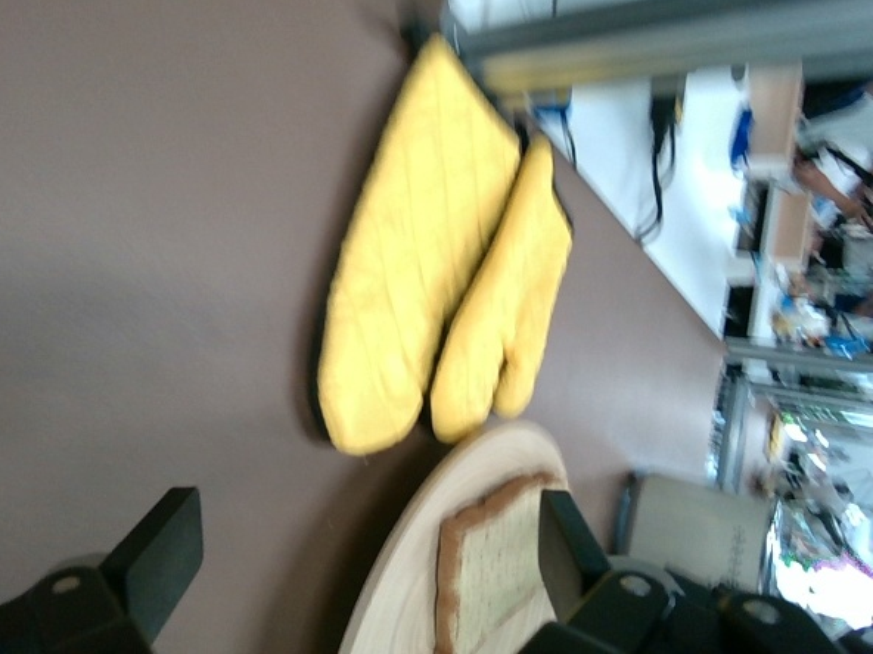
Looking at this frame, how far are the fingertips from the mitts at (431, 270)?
Close to 0.201 m.
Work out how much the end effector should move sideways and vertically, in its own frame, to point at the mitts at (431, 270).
Move the gripper 0.025 m to the right and 0.068 m up.
